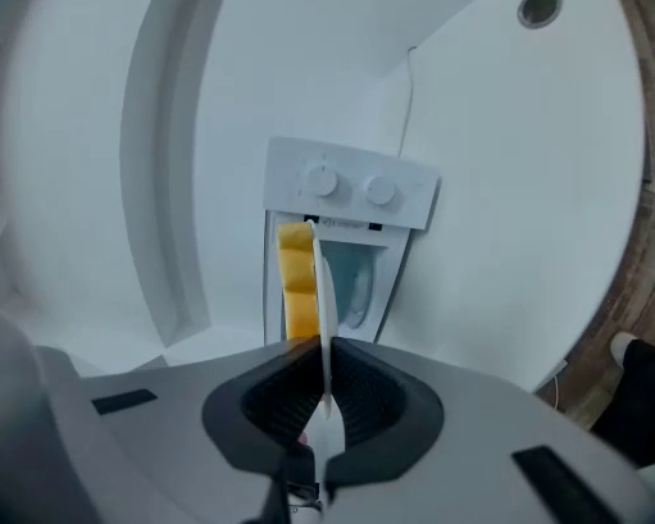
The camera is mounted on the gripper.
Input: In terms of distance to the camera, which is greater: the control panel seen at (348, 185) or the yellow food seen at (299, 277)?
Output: the control panel
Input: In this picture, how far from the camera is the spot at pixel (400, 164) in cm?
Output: 23.5 centimeters
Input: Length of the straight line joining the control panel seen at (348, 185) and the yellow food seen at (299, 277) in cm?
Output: 17.1 centimeters
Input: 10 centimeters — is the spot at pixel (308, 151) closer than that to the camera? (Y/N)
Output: N
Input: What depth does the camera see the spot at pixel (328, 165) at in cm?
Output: 22.6 centimeters
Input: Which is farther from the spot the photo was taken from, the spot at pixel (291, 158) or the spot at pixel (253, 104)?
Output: the spot at pixel (253, 104)
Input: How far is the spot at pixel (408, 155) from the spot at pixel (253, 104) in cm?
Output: 47.3 centimeters
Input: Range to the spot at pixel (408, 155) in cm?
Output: 35.2 centimeters
